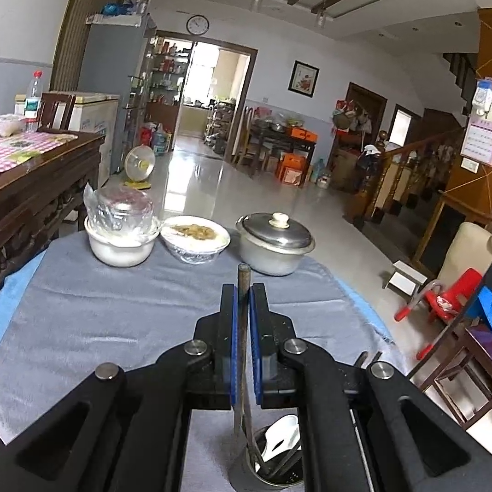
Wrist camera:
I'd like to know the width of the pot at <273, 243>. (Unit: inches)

7.9 in

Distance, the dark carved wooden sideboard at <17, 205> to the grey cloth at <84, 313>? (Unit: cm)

26.4 cm

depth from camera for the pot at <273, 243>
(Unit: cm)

69.2 cm

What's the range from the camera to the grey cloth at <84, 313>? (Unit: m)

0.446 m

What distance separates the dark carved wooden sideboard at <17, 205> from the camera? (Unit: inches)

17.8 in

